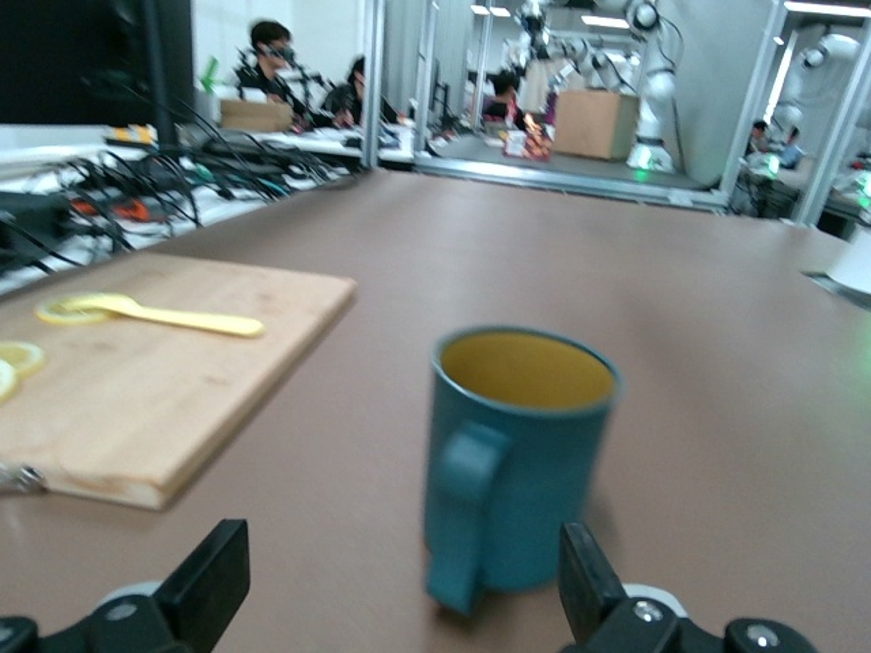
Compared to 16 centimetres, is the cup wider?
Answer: No.
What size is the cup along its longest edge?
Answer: 11.3 centimetres.
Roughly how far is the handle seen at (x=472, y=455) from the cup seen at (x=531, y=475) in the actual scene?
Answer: 2.7 centimetres.
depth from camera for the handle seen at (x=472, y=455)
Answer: 18.1 centimetres.
